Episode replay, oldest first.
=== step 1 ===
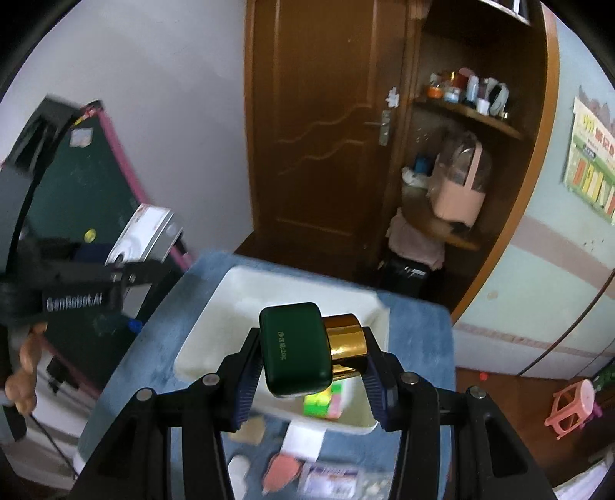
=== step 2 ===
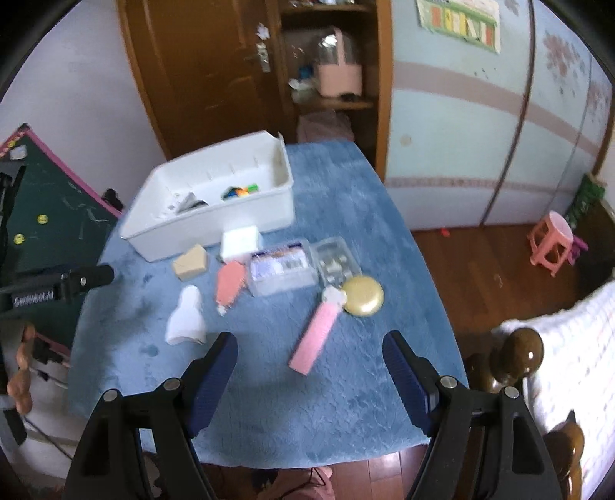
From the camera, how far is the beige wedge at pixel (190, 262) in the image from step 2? Roughly 32.6 cm from the viewpoint.
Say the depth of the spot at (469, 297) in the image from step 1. That's 69.8 cm.
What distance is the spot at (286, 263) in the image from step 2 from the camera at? Around 29.1 cm.
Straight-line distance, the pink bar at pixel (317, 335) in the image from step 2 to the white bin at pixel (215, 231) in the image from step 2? Looks like 22.1 cm.
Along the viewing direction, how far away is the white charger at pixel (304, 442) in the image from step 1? I'd estimate 27.7 cm.
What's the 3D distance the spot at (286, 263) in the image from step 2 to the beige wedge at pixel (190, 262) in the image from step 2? I get 15.5 cm.
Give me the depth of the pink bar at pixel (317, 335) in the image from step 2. 24.7 cm or so.
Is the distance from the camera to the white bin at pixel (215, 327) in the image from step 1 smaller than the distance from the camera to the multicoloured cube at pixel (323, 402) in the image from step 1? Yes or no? No.
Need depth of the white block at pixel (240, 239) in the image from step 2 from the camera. I'd estimate 33.2 cm.
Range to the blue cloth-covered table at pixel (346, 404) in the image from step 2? 21.8 cm, roughly.
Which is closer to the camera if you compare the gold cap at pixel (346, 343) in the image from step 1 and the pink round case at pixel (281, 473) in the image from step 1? Pretty sure it's the gold cap.
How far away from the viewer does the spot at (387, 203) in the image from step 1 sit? The depth is 121.7 cm.
